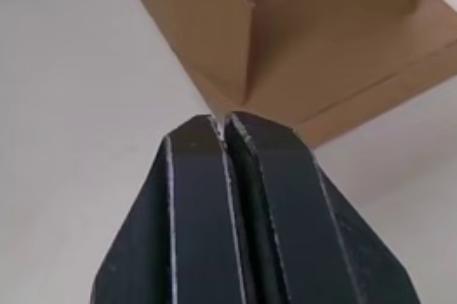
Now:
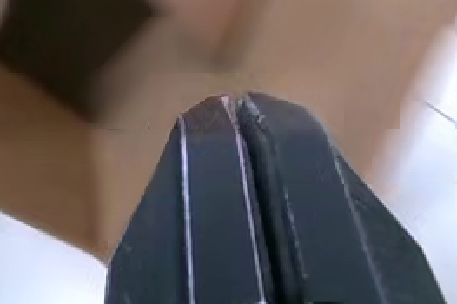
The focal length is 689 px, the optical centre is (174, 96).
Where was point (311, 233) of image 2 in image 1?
on the gripper
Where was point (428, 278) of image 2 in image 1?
on the gripper
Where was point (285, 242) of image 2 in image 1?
on the gripper
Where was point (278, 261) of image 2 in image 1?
on the gripper
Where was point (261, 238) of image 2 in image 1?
on the gripper
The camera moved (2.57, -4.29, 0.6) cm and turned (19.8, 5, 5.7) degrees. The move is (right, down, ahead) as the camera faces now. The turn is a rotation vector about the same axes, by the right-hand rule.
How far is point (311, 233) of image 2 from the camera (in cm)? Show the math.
Same point in image 1: it moves with the camera, so can't triangulate
Depth ≈ 6.4 cm
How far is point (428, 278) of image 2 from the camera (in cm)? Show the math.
Same point in image 1: it moves with the camera, so can't triangulate
Depth ≈ 6.5 cm
